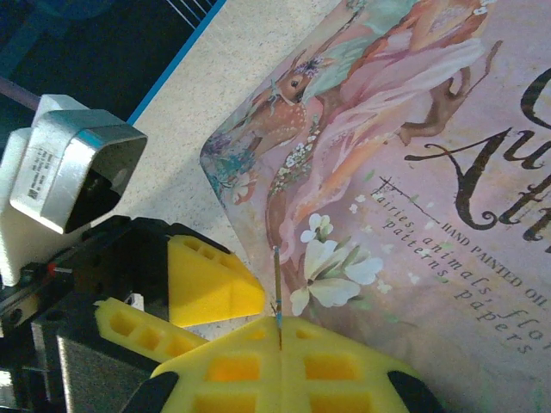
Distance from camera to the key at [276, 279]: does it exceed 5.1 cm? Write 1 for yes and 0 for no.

1

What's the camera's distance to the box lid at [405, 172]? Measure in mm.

110 mm.

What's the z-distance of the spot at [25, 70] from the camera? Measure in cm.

53.6 cm.

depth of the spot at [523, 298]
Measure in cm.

7.7 cm.

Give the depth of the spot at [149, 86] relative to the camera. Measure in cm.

65.1 cm.

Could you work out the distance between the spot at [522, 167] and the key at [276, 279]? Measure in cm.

8.1 cm.

